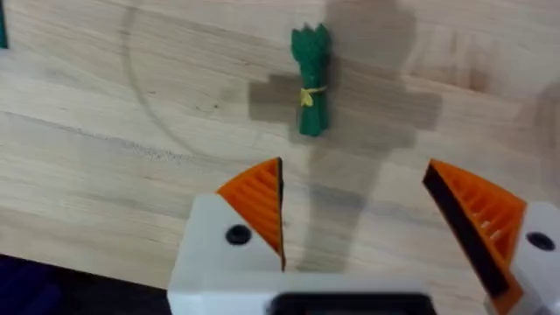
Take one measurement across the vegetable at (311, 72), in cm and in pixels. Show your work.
Physical size ≈ 10.0 cm
Endpoints: (311, 27), (311, 136)
Apparent size = 136 − 27 = 109 px
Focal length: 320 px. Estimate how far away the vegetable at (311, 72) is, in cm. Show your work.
Distance = focal length × physical size ÷ apparent size = 320 × 10.0 ÷ 109 = 29.4 cm
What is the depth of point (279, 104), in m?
0.326
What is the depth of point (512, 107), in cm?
30.9
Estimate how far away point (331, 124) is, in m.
0.331
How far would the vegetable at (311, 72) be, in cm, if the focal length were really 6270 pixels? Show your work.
Distance = focal length × physical size ÷ apparent size = 6270 × 10.0 ÷ 109 = 575.2 cm
